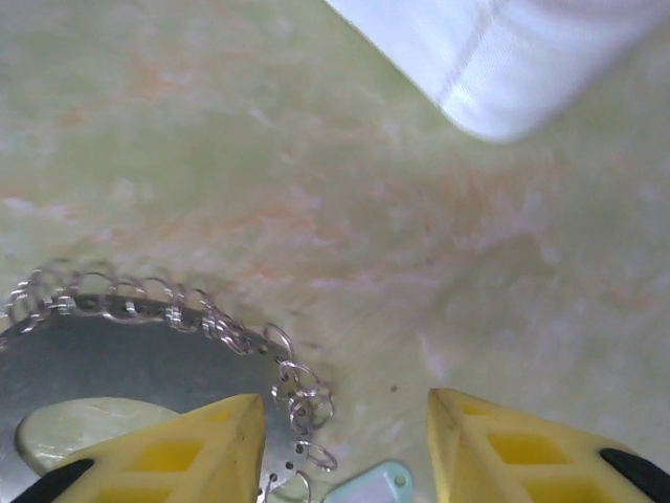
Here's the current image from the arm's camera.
Compare the depth of the surface at x=242, y=29 and the surface at x=537, y=111. Which is farther?
Answer: surface at x=242, y=29
What distance is the surface at x=273, y=173 from the camera at? Use m. Number only.
Answer: 0.237
how far away is the surface at x=308, y=128 from the camera in this shot
Use m. Number only.
Answer: 0.244
Depth reading at the surface at x=108, y=137? Use m. Number only.
Answer: 0.236
